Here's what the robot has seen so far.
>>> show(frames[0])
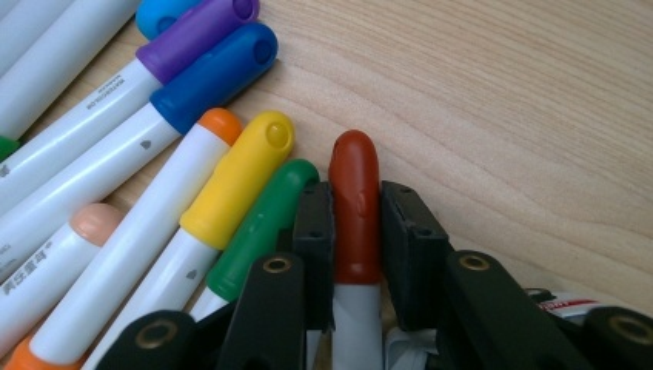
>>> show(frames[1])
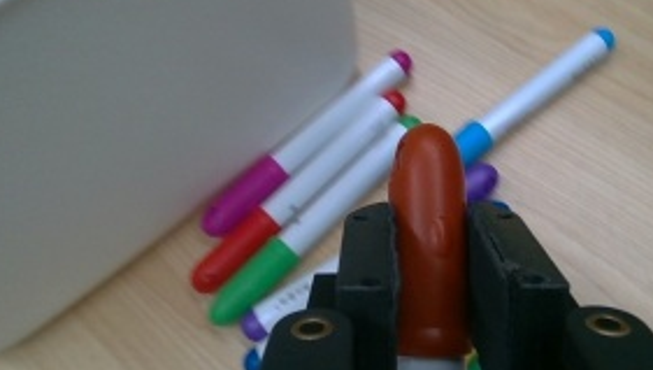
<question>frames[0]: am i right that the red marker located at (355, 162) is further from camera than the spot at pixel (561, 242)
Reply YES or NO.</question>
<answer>NO</answer>
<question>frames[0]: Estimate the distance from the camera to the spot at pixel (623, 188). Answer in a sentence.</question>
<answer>The spot at pixel (623, 188) sits 112 millimeters from the camera.</answer>
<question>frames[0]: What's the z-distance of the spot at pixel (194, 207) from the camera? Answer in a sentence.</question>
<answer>The spot at pixel (194, 207) lies at roughly 99 millimeters from the camera.</answer>
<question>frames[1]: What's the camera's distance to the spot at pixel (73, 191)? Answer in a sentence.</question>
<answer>In camera coordinates, the spot at pixel (73, 191) has a depth of 182 millimeters.</answer>
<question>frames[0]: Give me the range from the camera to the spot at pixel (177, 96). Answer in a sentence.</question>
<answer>The camera is separated from the spot at pixel (177, 96) by 108 millimeters.</answer>
